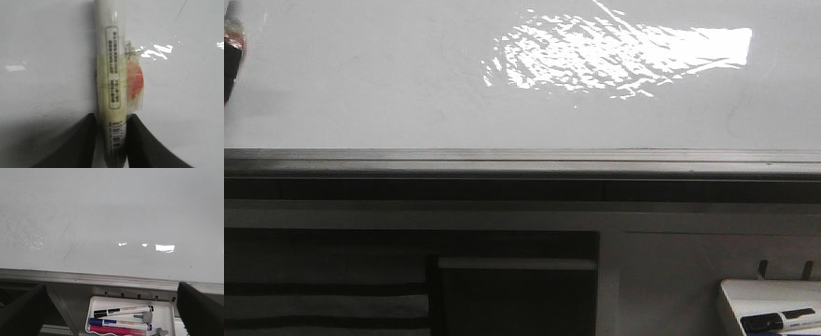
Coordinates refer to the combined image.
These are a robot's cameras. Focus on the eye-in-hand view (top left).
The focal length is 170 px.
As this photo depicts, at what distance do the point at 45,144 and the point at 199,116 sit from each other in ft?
0.367

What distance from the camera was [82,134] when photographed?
85 mm

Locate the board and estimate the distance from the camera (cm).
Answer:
(42, 52), 11.0 cm

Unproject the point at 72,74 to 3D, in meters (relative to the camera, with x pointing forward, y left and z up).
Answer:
(0.114, 0.027, 0.002)

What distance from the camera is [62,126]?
0.120m

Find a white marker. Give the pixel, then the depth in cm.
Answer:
[110, 70], 8.8 cm

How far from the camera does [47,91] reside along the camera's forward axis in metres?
0.115

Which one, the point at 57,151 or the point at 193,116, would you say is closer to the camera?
the point at 57,151

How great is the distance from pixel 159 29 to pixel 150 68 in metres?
0.026

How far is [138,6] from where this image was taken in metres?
0.108

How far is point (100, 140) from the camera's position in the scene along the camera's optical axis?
118mm

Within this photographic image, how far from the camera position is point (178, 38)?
0.375ft

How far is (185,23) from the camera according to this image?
11.2cm

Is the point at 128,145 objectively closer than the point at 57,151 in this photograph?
No

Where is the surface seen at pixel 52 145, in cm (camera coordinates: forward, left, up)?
(12.1, 4.2, -4.8)

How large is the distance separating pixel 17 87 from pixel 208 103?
13.2cm

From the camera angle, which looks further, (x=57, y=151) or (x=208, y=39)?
(x=208, y=39)

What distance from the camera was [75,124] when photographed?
0.121 meters

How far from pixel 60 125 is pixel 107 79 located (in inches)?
2.22
